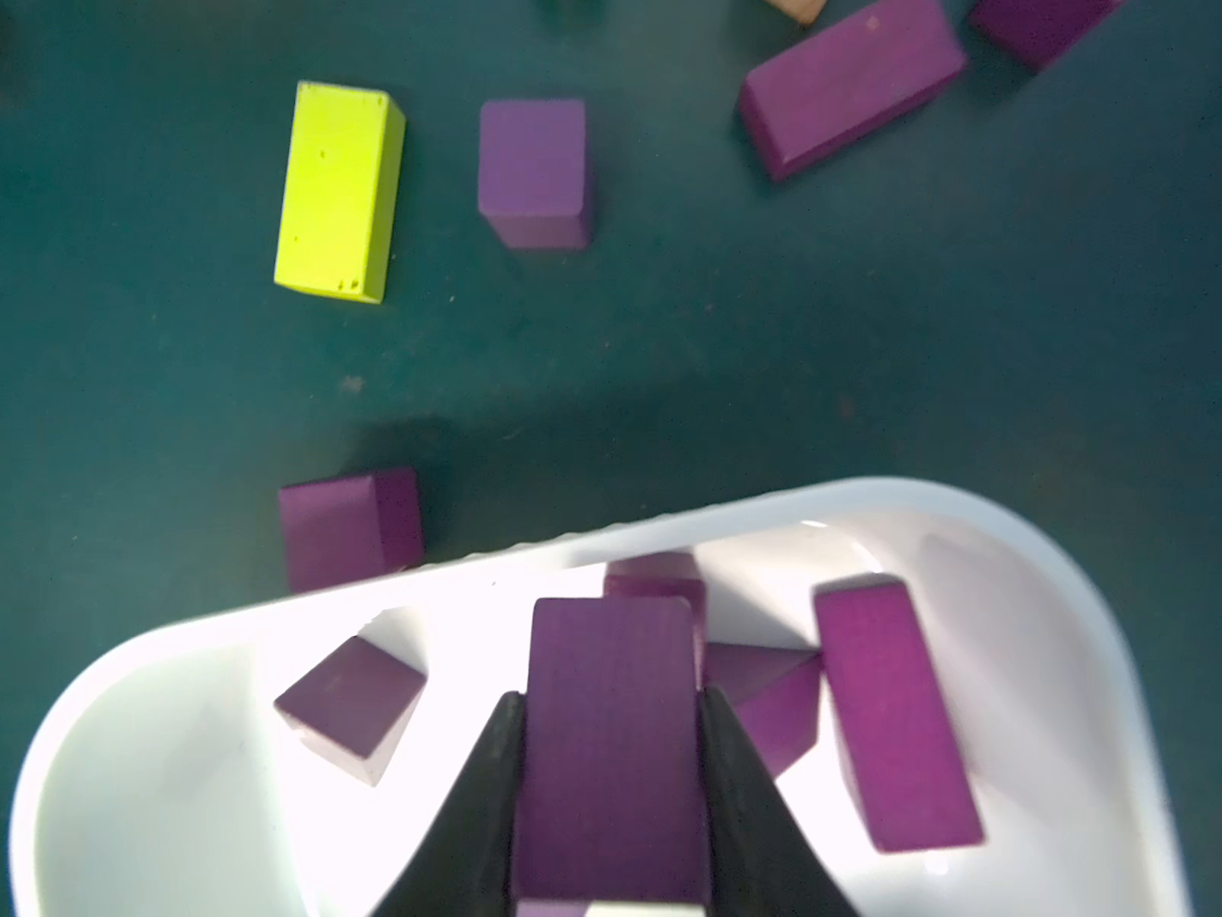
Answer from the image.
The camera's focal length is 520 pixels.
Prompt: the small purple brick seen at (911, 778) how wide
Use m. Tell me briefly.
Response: It measures about 0.028 meters.

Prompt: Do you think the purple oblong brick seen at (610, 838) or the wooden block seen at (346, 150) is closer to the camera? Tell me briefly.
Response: That's the purple oblong brick.

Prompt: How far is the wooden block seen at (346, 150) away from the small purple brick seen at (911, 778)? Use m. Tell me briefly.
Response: Straight line: 0.240 meters.

